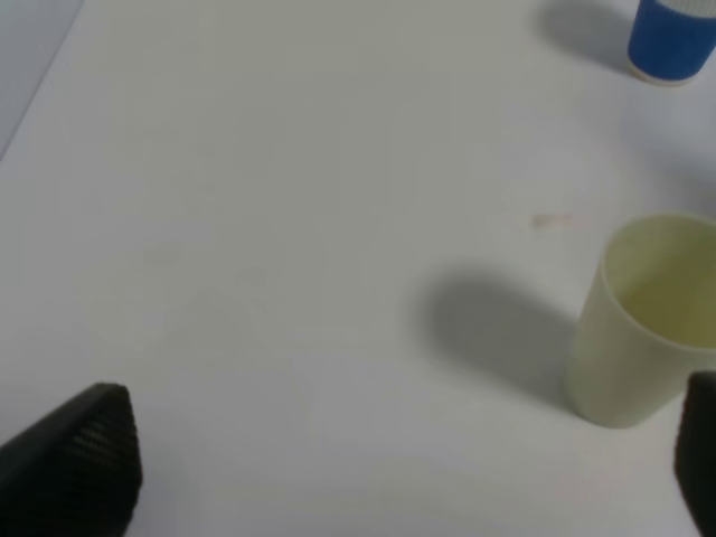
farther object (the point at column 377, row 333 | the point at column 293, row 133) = point at column 293, row 133
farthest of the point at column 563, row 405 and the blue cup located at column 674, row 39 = blue cup located at column 674, row 39
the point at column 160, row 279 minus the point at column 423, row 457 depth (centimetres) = 7.1
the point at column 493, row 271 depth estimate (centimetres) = 41.6
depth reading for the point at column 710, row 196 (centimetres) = 46.0
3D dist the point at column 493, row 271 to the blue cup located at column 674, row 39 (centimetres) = 24.1
